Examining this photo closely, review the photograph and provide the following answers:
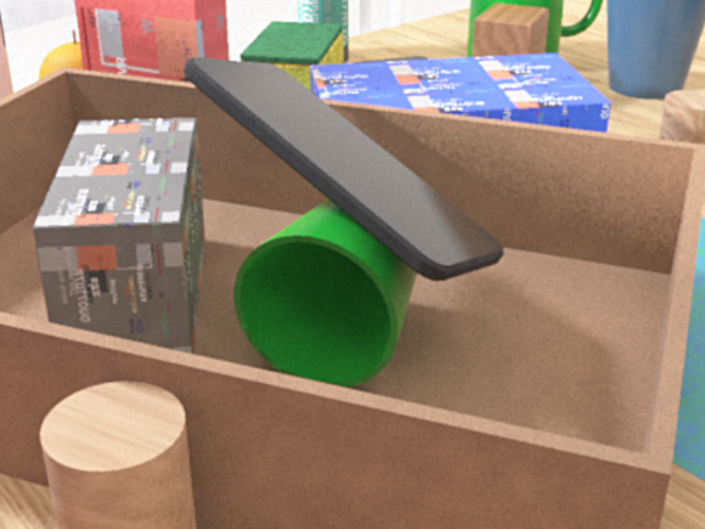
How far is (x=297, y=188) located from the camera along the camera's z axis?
23.00 inches

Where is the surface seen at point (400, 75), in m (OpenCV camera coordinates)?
(0.031, -0.122, 0.639)

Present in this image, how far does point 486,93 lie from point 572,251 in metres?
0.122

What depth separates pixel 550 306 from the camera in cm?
50.2

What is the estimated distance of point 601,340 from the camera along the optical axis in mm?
475

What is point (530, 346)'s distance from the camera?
1.543 feet

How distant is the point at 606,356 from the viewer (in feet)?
1.521

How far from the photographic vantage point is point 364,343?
453 mm

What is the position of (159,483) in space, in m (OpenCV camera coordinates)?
(-0.061, 0.070, 0.312)

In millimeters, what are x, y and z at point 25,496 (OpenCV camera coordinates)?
(-128, 91, 382)

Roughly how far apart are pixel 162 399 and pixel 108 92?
317 mm

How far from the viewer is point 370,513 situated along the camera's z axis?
0.332 metres

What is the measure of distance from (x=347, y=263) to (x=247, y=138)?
0.123 m

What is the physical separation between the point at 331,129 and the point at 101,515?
0.229m

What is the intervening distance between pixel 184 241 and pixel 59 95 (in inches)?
8.56

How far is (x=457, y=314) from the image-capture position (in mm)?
495

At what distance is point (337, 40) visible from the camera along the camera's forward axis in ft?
2.652
